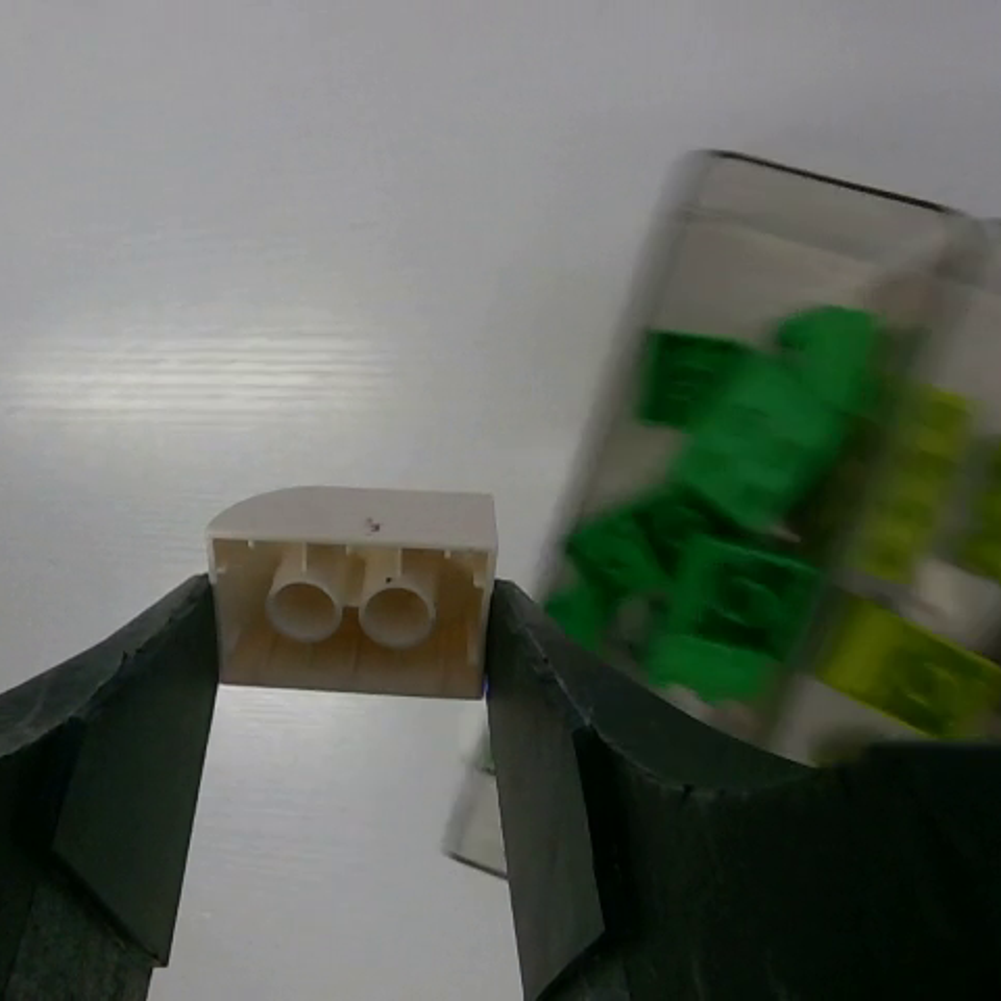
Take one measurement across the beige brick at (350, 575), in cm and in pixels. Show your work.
Real size ≈ 3.7 cm
Edges: (346, 690), (354, 488)
Size in the image = √((354 - 346)² + (690 - 488)²) = 202 px
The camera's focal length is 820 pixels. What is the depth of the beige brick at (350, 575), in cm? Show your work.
Distance from the camera = focal length · real size / size in the image = 820 · 3.7 / 202 = 15.0 cm
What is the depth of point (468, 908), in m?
0.09
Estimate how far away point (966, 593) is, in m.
0.27
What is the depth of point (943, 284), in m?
0.27
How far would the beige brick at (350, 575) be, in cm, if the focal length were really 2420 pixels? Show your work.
Distance from the camera = focal length · real size / size in the image = 2420 · 3.7 / 202 = 44.3 cm
